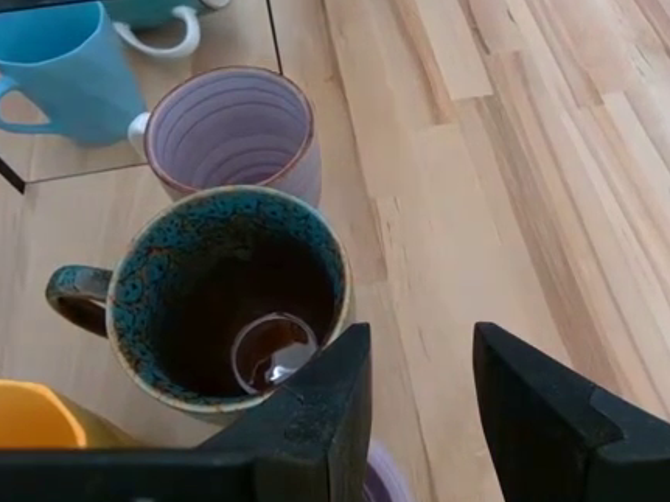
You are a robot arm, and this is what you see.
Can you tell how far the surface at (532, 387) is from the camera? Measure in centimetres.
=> 7.2 centimetres
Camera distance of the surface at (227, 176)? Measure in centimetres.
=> 31.4 centimetres
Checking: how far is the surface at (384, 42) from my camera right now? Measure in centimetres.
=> 49.7 centimetres
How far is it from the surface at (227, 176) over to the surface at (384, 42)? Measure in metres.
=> 0.269 metres
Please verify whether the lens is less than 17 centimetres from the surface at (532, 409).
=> Yes
